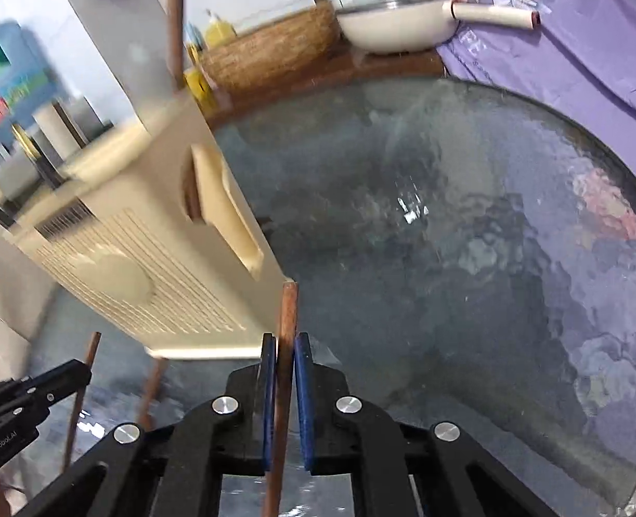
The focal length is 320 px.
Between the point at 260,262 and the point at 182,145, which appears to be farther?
the point at 260,262

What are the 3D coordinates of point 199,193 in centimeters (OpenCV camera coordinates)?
(-5.3, -3.0, 13.6)

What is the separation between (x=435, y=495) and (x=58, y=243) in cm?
19.0

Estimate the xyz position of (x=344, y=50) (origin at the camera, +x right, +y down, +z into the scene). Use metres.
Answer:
(0.086, -0.557, 0.728)

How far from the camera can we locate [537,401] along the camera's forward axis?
128 mm

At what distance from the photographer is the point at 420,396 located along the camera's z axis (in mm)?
156

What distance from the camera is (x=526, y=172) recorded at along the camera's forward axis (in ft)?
0.776

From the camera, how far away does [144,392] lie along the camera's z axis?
0.210 meters

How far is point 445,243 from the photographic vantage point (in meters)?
0.219

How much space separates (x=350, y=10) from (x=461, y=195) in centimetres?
53.2

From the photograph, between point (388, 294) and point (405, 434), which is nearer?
point (405, 434)

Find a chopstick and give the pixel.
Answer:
(277,434)

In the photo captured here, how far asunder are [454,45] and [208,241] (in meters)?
0.658

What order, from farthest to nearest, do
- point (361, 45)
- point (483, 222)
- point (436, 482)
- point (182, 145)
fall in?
point (361, 45) → point (483, 222) → point (182, 145) → point (436, 482)

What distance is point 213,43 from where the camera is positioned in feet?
2.847

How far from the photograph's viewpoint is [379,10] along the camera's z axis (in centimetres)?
47.4

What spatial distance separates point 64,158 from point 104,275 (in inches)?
30.88

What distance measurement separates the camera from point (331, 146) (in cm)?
37.2
